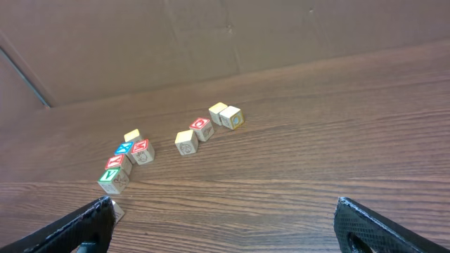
how far do the fingers have to go forward to get to the pale yellow block at (219, 106)
[inches]
Approx. 14.0 inches.

How far to the left or right of where the gripper is pointing is the pale yellow block at (219, 106)? [inches]
Close to 0.4 inches to the left.

